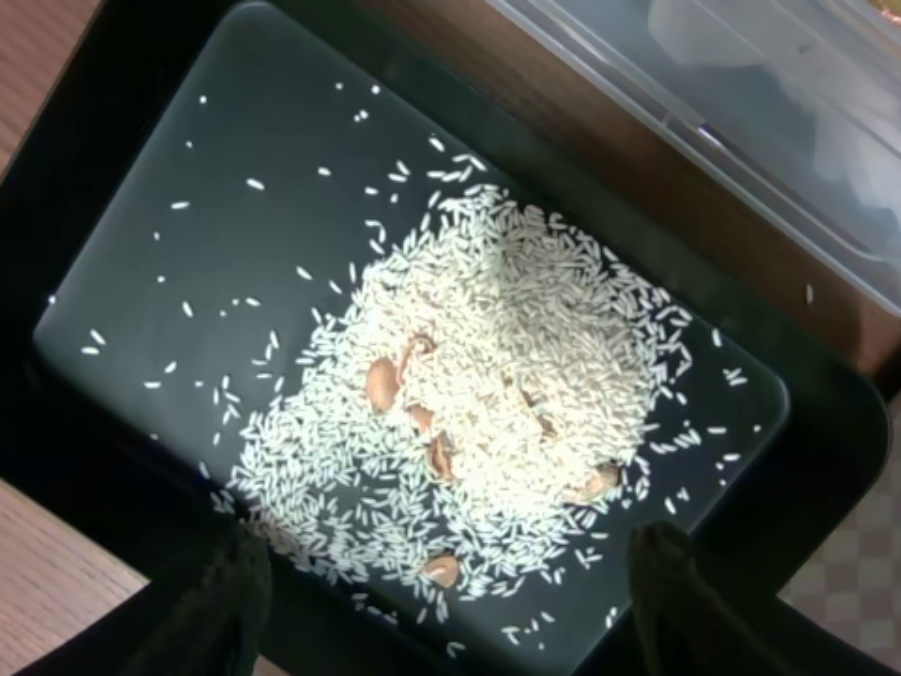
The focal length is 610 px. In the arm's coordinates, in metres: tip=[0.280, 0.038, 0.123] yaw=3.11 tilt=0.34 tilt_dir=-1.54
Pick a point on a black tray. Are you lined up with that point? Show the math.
Black tray: at (106, 487)
Where the gripper would land: (446, 392)
Error right in the image: about -0.121 m
Error up in the image: about -0.035 m
Image right, in the arm's axes = (cos(yaw), sin(yaw)) = (cos(3.11), sin(3.11)) = (-1.000, 0.032)
Image up, in the arm's axes = (-sin(yaw), cos(yaw)) = (-0.032, -1.000)
Move = error right * image right + error up * image up = -0.121 * (-1.000, 0.032) + (-0.035) * (-0.032, -1.000) = (0.122, 0.031) m
Goal = tip + move = (0.280, 0.038) + (0.122, 0.031) = (0.402, 0.069) m
Distance to move = sqrt(0.122^2 + 0.031^2) = 0.126 m
Lined up (within 0.02 m)? 0.126 >= 0.02, so no
